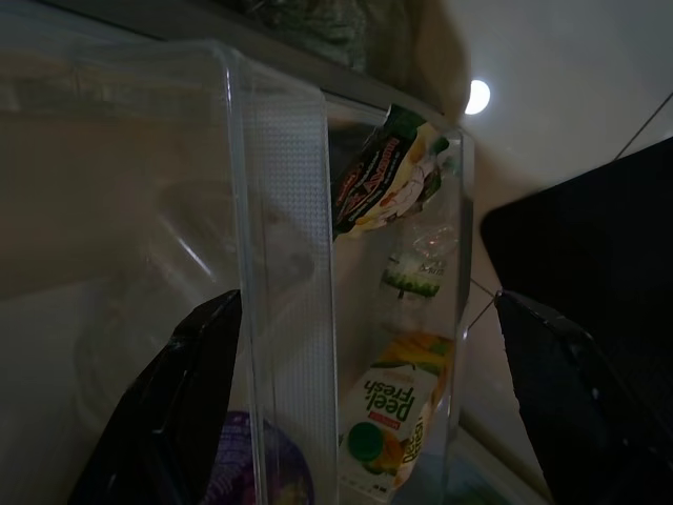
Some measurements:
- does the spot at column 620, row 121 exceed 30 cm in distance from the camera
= yep
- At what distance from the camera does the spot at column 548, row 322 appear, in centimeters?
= 8.8
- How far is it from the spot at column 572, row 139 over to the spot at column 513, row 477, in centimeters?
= 69.8
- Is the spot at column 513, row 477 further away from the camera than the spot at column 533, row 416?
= yep
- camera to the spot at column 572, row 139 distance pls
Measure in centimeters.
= 71.7
